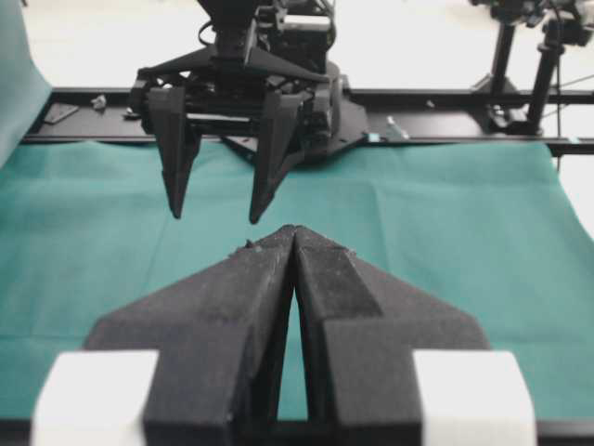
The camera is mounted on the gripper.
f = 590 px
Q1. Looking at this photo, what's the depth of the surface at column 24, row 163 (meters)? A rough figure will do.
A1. 0.68

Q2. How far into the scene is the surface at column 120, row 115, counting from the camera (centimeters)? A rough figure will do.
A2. 78

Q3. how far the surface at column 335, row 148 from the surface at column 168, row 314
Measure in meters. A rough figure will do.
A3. 0.62

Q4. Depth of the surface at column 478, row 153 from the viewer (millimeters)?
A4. 689

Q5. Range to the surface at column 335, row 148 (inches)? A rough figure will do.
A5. 27

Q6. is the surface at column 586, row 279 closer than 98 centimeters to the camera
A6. Yes.

